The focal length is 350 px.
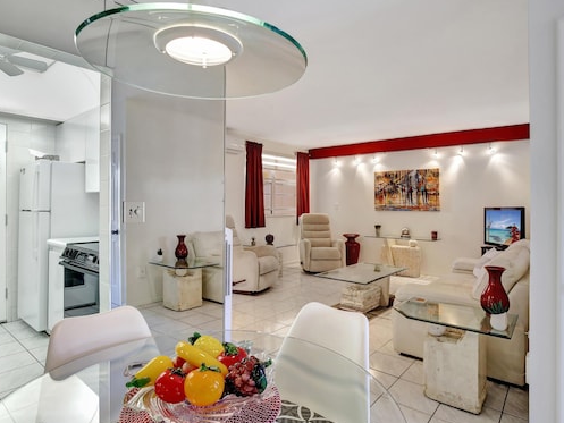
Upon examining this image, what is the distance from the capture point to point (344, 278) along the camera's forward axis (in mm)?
3892

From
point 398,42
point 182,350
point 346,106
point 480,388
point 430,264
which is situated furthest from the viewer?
point 430,264

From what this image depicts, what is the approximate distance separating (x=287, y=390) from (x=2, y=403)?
1.05 meters

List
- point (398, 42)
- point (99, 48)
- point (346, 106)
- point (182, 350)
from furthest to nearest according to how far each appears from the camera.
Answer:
point (346, 106)
point (398, 42)
point (99, 48)
point (182, 350)

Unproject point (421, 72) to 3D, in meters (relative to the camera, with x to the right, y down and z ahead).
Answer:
(1.30, -1.30, 3.25)

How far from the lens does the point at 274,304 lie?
4.37 m

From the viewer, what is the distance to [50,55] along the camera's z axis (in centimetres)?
184

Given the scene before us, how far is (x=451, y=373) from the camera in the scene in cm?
221

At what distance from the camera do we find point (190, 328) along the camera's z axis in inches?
96.6

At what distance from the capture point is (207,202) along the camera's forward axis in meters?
2.65

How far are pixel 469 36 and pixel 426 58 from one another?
1.30ft

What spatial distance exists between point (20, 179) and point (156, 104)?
91cm

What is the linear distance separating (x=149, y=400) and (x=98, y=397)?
533 mm

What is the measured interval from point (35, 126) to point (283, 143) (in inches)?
210

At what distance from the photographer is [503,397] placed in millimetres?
2297

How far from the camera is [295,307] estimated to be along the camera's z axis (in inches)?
167

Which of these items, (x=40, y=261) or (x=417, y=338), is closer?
(x=40, y=261)

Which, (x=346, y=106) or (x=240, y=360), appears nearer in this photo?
(x=240, y=360)

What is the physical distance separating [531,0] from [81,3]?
229 cm

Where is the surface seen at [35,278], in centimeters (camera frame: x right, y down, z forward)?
(-159, 43, 223)

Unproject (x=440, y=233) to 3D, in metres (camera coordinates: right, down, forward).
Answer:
(2.83, 0.39, 6.16)

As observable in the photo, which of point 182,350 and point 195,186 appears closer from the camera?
point 182,350

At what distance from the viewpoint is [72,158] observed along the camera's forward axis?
230 cm
